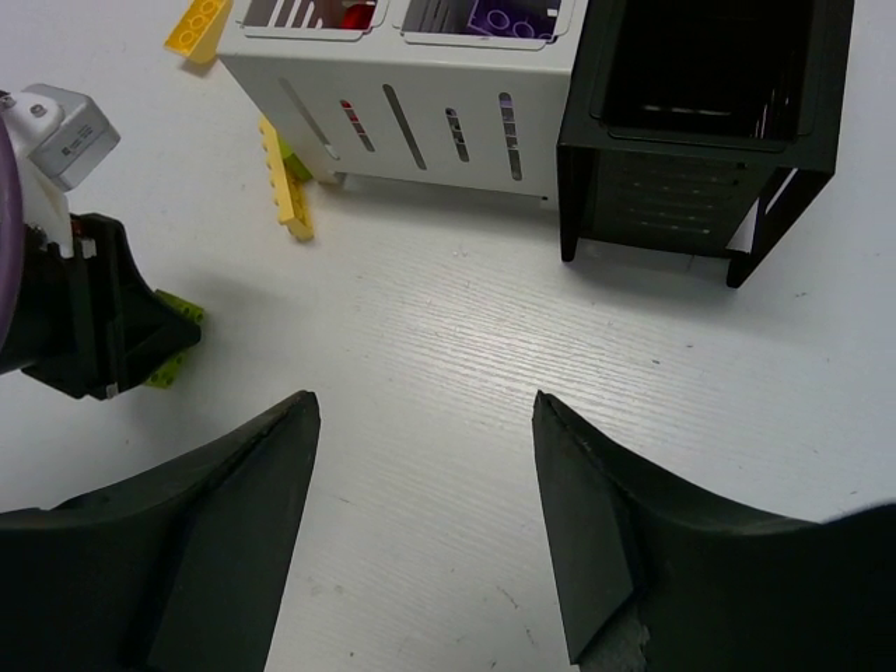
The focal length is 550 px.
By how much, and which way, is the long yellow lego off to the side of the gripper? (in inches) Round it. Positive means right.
-4
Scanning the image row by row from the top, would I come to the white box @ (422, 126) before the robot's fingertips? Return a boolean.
True
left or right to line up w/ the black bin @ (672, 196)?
right
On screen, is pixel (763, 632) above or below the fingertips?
Below
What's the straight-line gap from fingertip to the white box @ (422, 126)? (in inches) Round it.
8
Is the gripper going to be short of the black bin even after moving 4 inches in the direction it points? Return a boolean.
True
